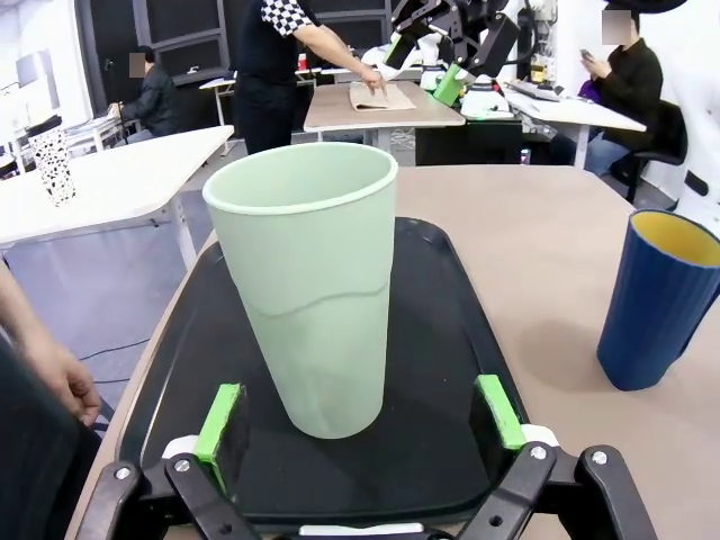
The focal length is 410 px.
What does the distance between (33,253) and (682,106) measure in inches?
204.35

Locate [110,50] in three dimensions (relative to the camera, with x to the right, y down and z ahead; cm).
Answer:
(-289.5, -266.1, 358.5)

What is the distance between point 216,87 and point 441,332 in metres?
4.035

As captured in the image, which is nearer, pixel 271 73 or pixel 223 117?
pixel 271 73

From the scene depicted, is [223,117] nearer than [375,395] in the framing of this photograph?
No

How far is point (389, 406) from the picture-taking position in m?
0.261

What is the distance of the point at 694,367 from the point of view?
0.254 meters

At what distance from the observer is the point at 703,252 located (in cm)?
21.1

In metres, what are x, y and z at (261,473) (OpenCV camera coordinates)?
(-0.059, 0.117, 0.221)

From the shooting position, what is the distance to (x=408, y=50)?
1.277 ft

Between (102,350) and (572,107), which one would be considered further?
(572,107)

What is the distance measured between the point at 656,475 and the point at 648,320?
4.05 inches

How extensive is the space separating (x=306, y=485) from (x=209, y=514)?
6.19 inches

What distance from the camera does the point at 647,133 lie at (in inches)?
74.97

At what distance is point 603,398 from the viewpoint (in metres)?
0.247

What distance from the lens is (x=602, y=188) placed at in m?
0.566

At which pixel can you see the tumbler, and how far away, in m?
[306,298], 0.168 m

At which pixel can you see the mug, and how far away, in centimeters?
(664, 298), 19.6 centimeters

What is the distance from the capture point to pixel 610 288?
0.352 meters
